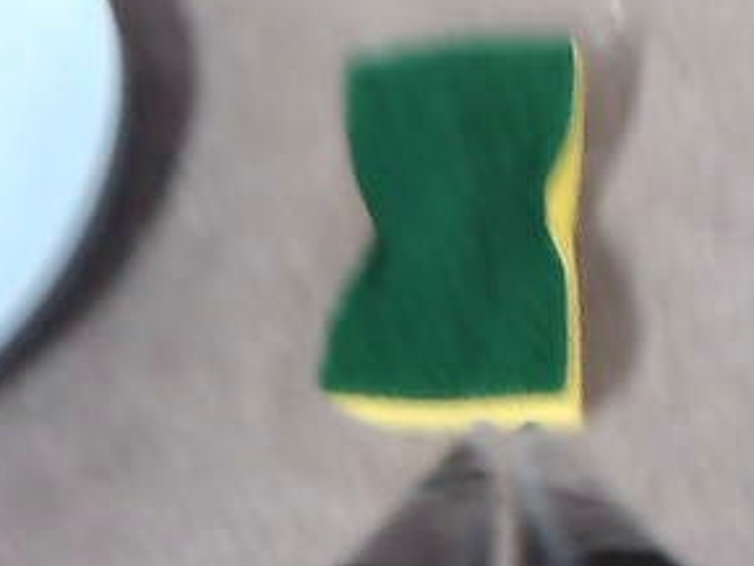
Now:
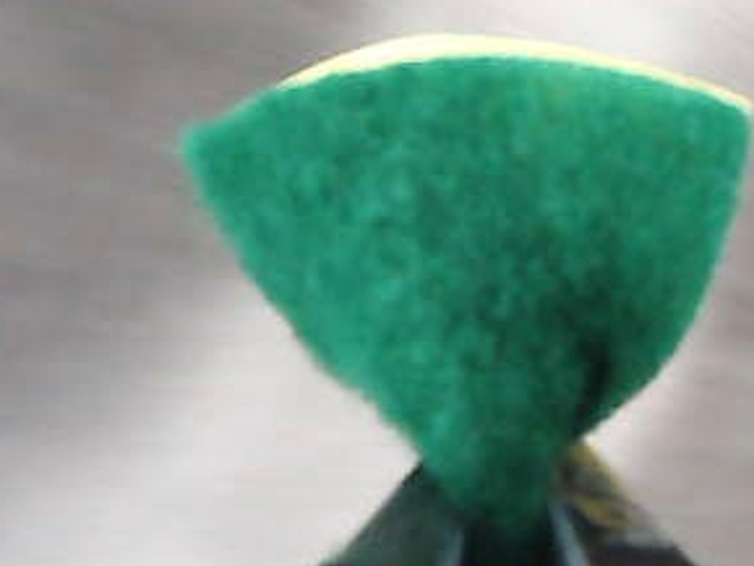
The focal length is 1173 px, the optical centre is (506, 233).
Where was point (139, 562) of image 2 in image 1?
[124, 394]
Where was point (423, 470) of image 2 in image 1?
on the gripper
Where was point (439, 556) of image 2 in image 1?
on the gripper
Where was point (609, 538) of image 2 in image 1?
on the gripper
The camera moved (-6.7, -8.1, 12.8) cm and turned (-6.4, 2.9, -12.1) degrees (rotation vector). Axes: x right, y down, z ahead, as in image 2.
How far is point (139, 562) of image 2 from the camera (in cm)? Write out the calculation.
In image 1: (124, 394)
Lens distortion: small
Corrected for the turn = (124, 394) rotated by (6.4, -2.9, 12.1) degrees = (48, 174)
Disparity in y = 174 - 562 = -388 px
Pixels from centre = 174 - 233 = -59 px
Depth = (focal length * move down - pixels from centre * move ahead) / disparity = (1173 * (-8.1) - (-59) * 12.8) / (-388) = (-9501.3 - (-755.2)) / (-388) = -8746.1 / (-388) = 22.5 cm
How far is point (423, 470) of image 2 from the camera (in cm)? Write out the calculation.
In image 1: it moves with the camera, so can't triangulate
Depth ≈ 11.6 cm
